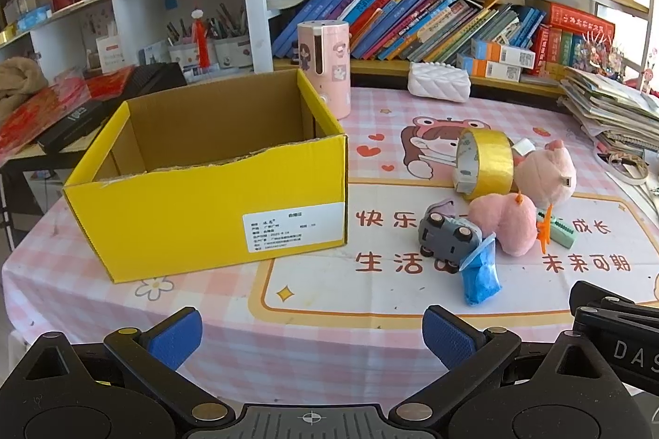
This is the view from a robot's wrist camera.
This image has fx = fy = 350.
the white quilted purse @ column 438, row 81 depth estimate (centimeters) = 59.4
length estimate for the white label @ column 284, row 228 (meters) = 0.090
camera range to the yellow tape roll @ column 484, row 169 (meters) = 0.330
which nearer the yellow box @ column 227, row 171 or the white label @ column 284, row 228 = yellow box
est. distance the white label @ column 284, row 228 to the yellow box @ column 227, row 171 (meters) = 0.077
